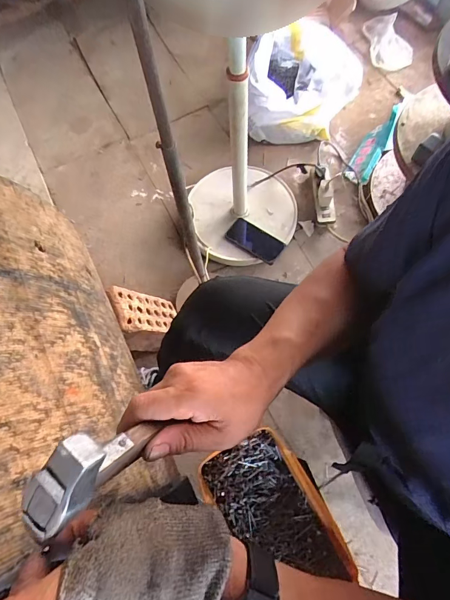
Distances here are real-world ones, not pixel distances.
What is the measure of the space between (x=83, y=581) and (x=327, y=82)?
4.459ft

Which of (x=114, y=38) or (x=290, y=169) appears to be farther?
(x=114, y=38)

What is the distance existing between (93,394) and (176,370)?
0.135 m

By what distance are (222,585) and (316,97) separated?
1.255 m

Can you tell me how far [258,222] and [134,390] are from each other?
26.85 inches

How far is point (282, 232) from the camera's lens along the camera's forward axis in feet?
3.298

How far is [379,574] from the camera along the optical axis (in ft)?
2.472

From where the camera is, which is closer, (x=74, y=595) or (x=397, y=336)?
(x=74, y=595)

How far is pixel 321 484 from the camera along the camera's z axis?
2.679 feet

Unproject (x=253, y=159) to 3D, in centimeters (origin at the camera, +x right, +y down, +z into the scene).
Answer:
(8.9, -44.5, 114.8)

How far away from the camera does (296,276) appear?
39.50 inches

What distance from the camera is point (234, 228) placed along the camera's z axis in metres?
1.013

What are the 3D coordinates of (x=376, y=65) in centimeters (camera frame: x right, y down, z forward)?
(52.6, -81.1, 125.4)

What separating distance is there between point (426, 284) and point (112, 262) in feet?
2.922

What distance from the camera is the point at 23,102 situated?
4.151 feet

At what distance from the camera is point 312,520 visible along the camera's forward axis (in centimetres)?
44.6

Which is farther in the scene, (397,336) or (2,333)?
(2,333)

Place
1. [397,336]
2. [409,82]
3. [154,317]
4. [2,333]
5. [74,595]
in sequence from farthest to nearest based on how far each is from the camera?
1. [409,82]
2. [154,317]
3. [2,333]
4. [397,336]
5. [74,595]

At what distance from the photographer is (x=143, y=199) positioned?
1.121 meters

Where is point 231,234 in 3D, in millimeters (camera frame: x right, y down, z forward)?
(18, -181, 1005)

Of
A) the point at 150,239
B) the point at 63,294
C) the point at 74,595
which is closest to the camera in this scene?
the point at 74,595

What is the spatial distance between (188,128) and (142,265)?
1.705 feet

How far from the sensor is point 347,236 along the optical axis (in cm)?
102.9
